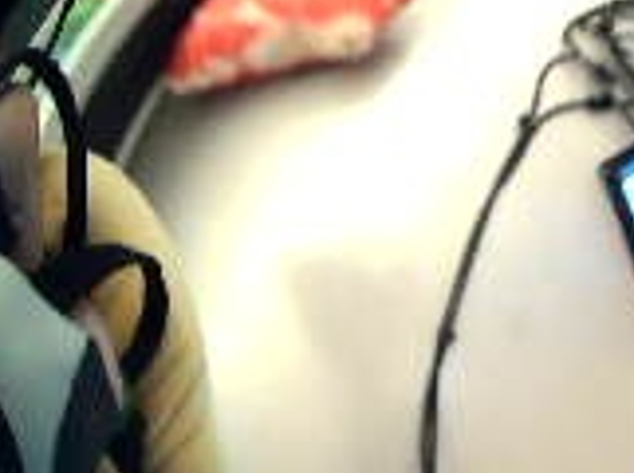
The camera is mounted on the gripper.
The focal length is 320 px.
1. Distance of the spot at pixel 352,380 from the lens?
(1) 0.10m
(2) 0.06m
(3) 0.19m
3
2. I want to know how far the spot at pixel 423,139 is from the camera.
(1) 0.72m
(2) 0.11m
(3) 0.20m
(4) 0.38m
3
3. Find the distance between the spot at pixel 301,143 and the camera.
(1) 0.22m
(2) 0.11m
1
4. What's the z-distance of the spot at pixel 340,285 from the camera?
(1) 0.10m
(2) 0.20m
2
5. does the spot at pixel 632,447 sit closer to the lens than the spot at pixel 632,84 does
(1) No
(2) Yes
2
6. Tell me how far into the scene the spot at pixel 545,132 sits, measured from the camera.
(1) 0.18m
(2) 0.12m
(3) 0.09m
(4) 0.06m
1
